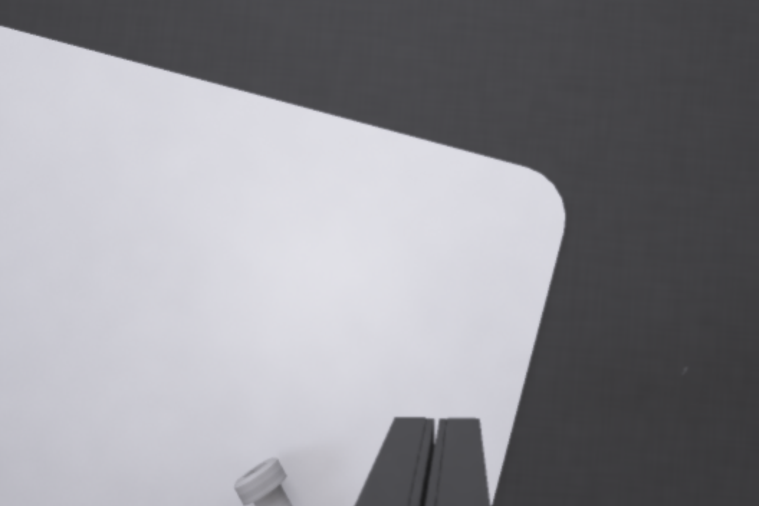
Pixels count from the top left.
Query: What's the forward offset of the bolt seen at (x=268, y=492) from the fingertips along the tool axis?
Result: 11 millimeters.
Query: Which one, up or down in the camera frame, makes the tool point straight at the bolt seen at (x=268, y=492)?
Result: Down.
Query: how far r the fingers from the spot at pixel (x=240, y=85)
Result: 114 millimeters.
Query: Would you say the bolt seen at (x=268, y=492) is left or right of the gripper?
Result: Left.
